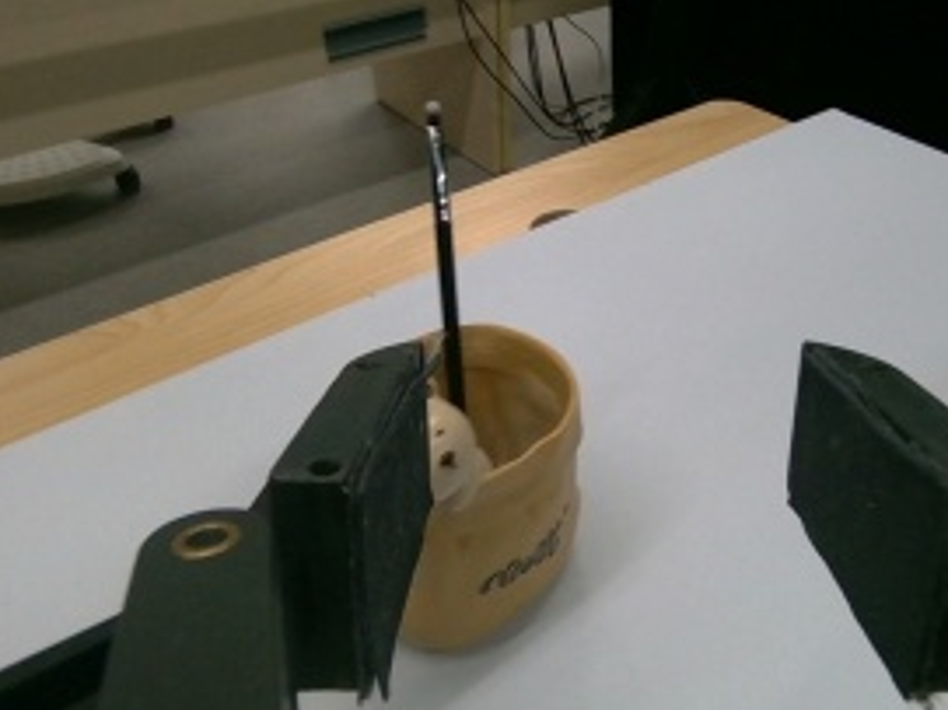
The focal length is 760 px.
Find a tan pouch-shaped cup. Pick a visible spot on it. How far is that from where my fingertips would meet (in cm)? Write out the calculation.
Where the fingertips would meet: at (602, 400), depth ≈ 11.2 cm
Tan pouch-shaped cup: at (498, 540), depth ≈ 22.4 cm
Forward = object depth − fingertip depth = 22.4 − 11.2 = 11.2 cm
Right of the fingertips ≈ -2.0 cm
Down from the fingertips ≈ 4.8 cm
Straight-line distance = √(forward² + right² + down²) = √(11.2² + (-2.0)² + 4.8²) = 12.3 cm
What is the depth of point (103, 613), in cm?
26.3
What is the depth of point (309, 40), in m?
1.377
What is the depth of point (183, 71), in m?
1.276
